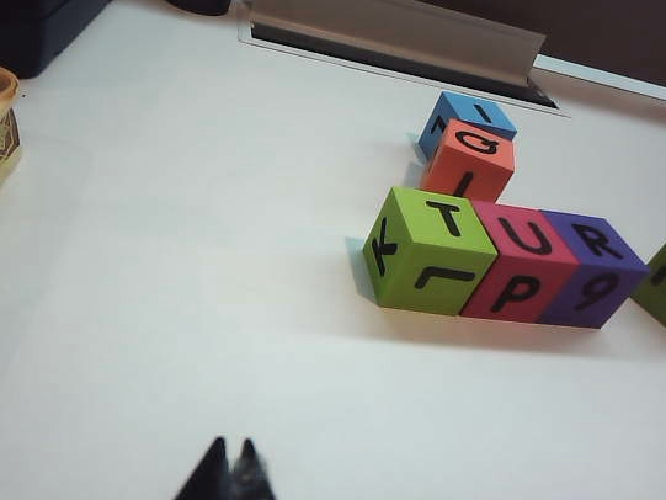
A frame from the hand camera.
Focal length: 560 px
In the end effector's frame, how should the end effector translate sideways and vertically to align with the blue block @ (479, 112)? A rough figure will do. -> 16 cm to the right, then 5 cm down
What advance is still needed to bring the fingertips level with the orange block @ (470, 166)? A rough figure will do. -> 30 cm
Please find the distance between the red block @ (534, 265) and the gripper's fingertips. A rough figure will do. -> 26 cm
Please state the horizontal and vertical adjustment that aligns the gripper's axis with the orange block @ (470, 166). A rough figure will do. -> 14 cm to the right, then 7 cm down
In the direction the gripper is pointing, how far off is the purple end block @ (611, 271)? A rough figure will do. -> 21 cm
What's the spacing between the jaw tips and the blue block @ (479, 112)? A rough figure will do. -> 42 cm
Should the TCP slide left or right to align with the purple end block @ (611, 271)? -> Right
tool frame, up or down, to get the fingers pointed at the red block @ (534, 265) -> Down
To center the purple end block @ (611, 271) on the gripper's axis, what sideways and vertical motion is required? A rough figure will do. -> 19 cm to the right, then 9 cm down
